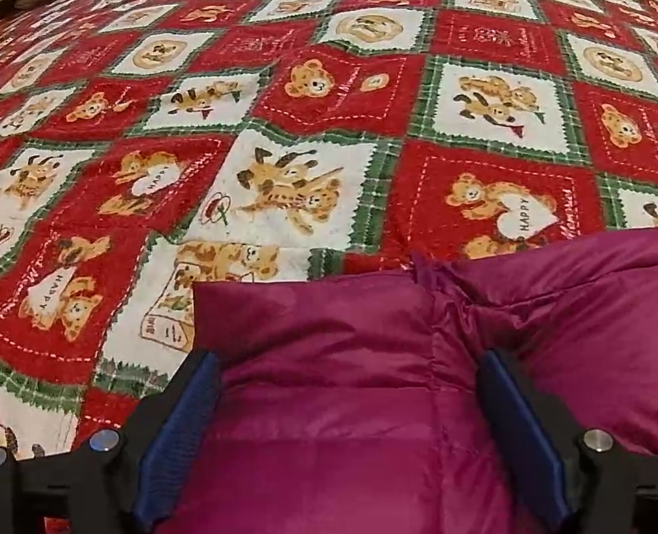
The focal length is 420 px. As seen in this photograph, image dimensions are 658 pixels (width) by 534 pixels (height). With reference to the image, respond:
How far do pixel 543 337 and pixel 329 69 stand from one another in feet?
0.55

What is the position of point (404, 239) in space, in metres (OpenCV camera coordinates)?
(0.023, -0.008, 0.129)

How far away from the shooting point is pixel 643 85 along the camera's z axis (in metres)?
0.19

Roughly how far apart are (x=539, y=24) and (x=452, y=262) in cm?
24.6

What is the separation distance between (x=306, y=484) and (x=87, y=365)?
76 millimetres

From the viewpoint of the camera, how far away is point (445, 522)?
0.228ft

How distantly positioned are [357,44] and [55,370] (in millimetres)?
223

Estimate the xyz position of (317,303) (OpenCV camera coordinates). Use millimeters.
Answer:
(-3, 9, 108)

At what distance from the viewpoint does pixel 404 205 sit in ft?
0.46

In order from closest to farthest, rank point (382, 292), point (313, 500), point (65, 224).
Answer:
point (313, 500)
point (382, 292)
point (65, 224)

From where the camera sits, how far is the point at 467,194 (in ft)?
0.46

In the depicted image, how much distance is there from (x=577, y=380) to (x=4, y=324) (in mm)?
183

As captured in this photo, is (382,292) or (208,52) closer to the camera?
(382,292)

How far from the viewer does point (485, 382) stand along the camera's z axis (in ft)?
0.32

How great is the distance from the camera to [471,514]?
71 millimetres

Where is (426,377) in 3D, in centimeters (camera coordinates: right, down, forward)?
(2.3, 2.7, 9.9)

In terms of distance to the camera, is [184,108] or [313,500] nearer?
[313,500]

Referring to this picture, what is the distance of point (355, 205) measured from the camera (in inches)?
5.53

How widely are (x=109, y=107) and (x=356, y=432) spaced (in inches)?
8.64

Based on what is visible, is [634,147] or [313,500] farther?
[634,147]

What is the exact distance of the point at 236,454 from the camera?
0.09 meters

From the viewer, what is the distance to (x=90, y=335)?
11.7 centimetres

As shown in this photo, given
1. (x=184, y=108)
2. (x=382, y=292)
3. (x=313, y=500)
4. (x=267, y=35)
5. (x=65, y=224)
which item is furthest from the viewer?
(x=267, y=35)
